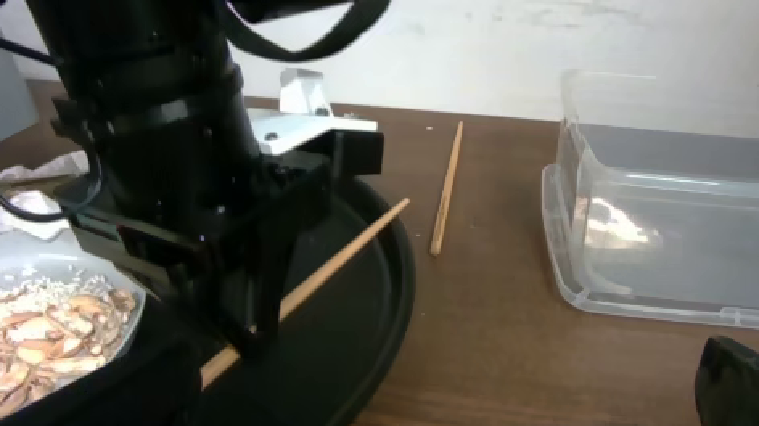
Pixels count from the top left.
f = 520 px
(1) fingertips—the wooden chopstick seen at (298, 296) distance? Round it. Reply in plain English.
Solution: Around 25 centimeters, I'd say.
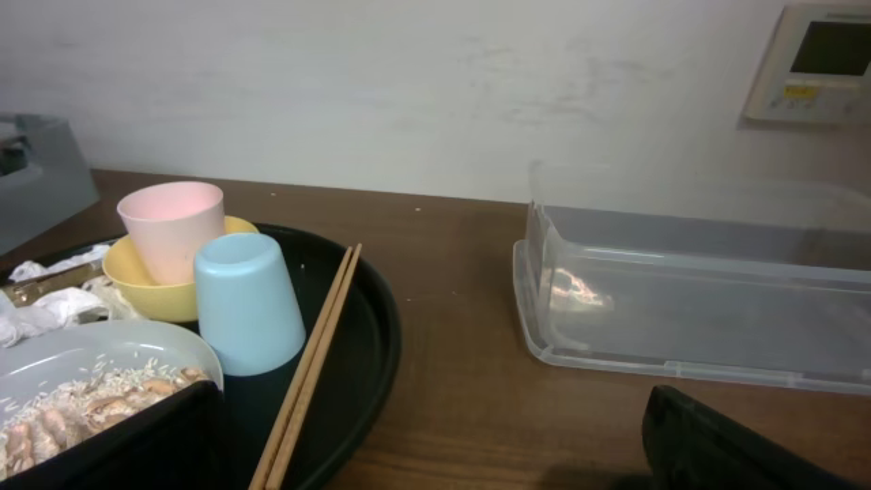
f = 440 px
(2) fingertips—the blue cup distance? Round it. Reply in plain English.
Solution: Around 24 centimeters, I'd say.
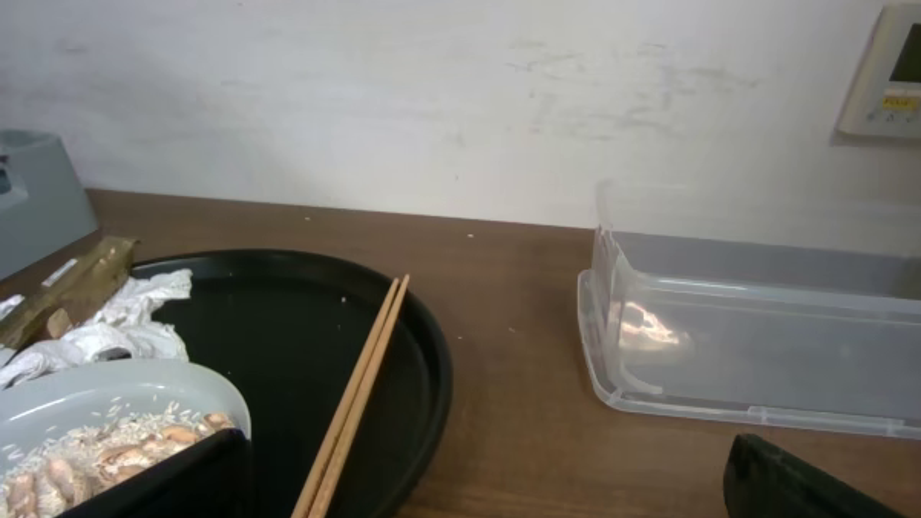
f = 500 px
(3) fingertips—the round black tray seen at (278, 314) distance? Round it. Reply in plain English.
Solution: Around 37 centimeters, I'd say.
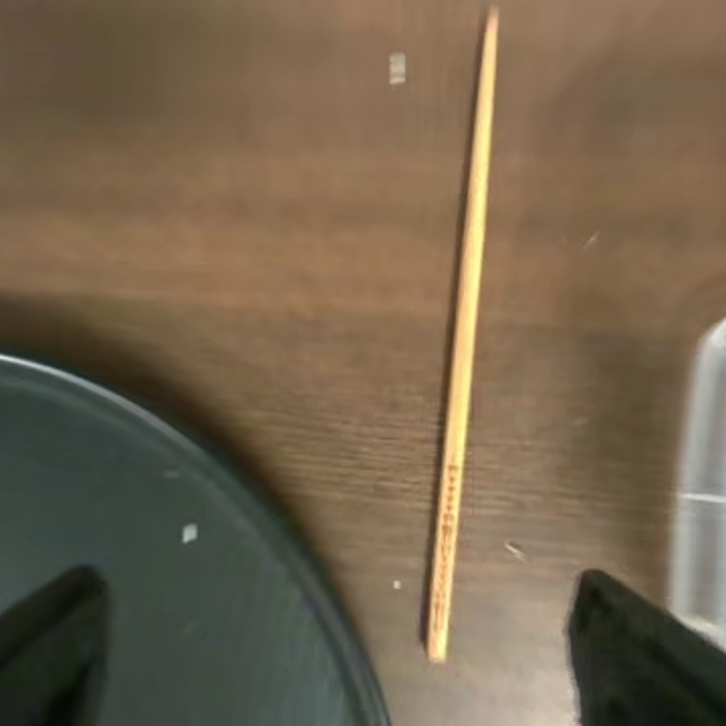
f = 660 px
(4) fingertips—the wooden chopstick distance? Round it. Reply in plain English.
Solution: Around 21 centimeters, I'd say.
